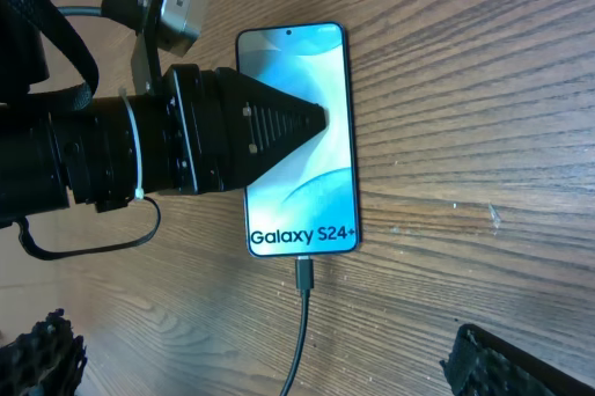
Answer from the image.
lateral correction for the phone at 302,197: Right.
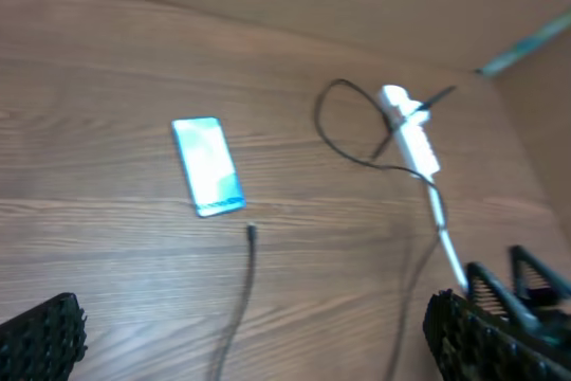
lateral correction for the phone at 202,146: Left.
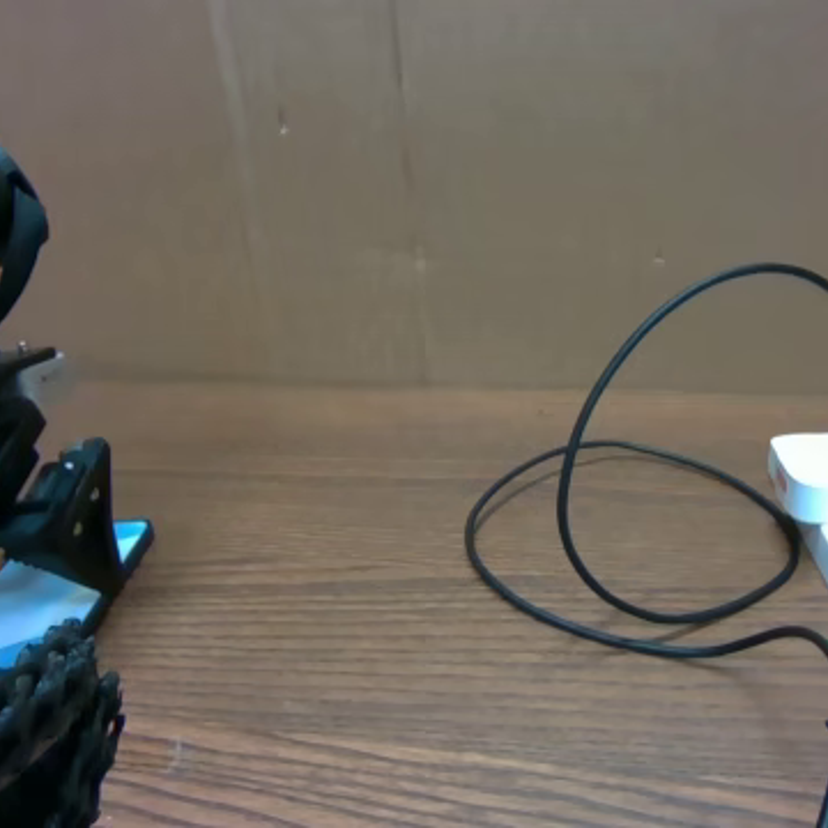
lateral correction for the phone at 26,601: Left.
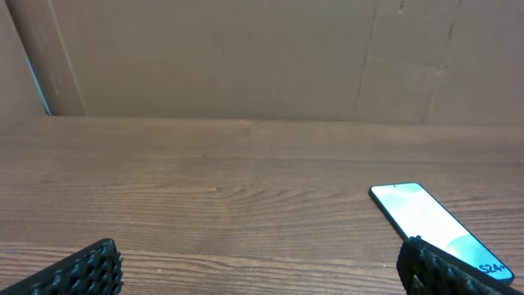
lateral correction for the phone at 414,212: Right.
